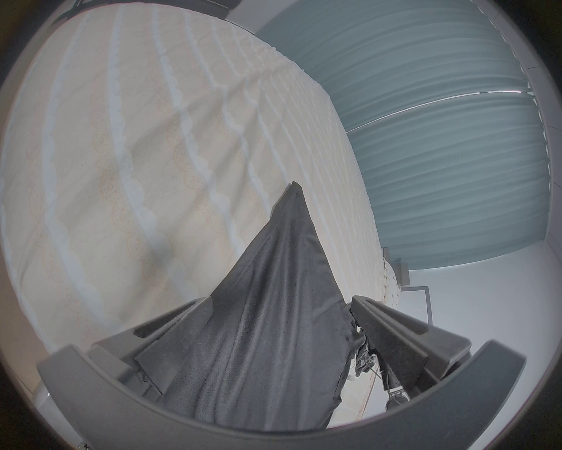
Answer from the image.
Operator: The spot at pixel (399, 173) is how far from the camera (millimeters)? No need to be exact.
Robot: 1151mm.
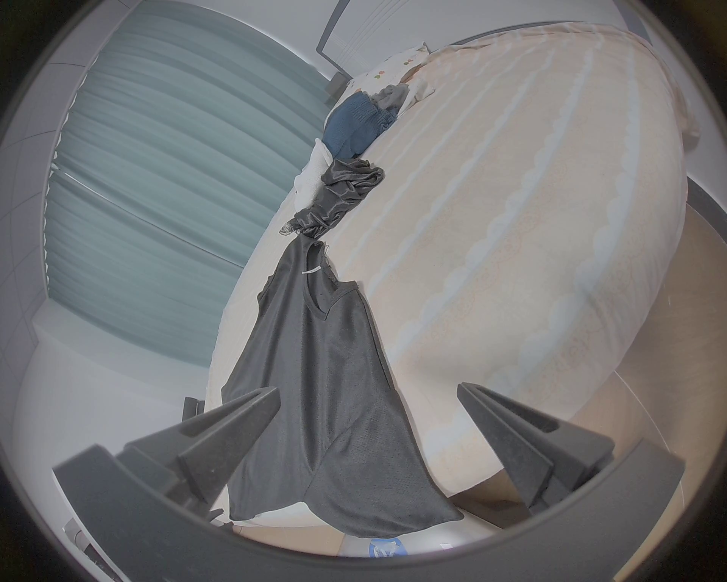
Operator: The spot at pixel (274, 283) is how far from the camera (millimeters)? No need to be exact.
Robot: 450mm.
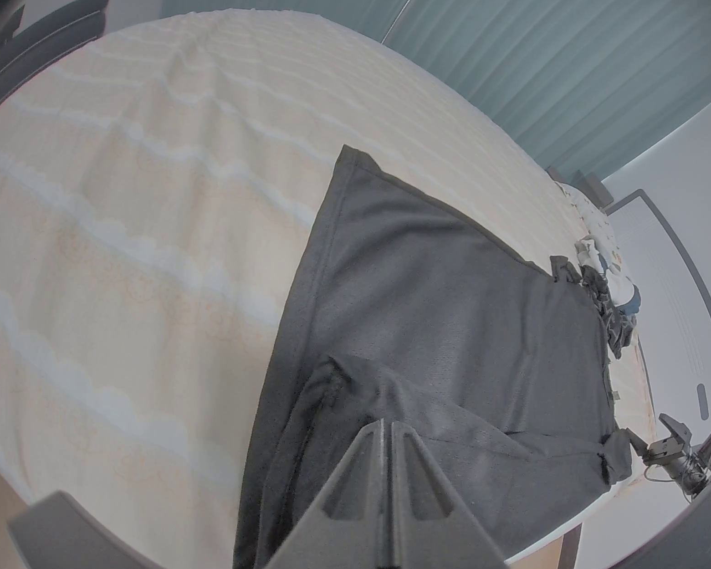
Operator: The spot at pixel (393, 136) is how far from the camera (millimeters)? No need to be exact.
Robot: 284mm.
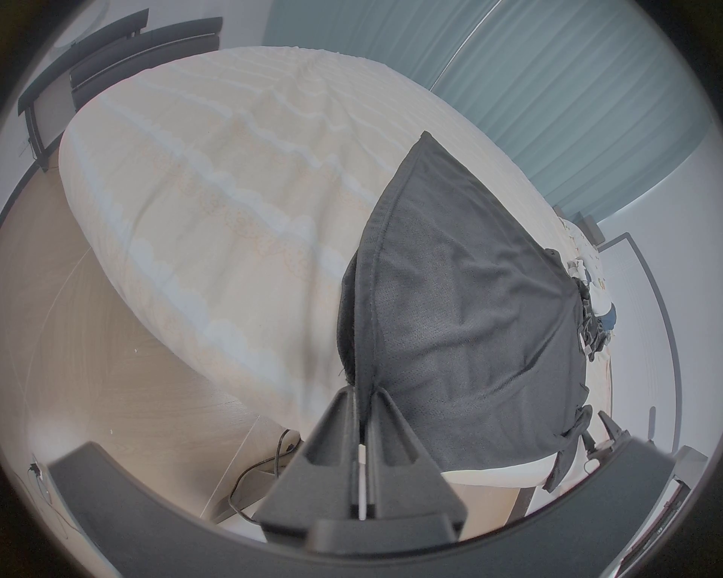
Operator: The spot at pixel (296, 214) is how far from the camera (millimeters)? No need to be exact.
Robot: 130mm.
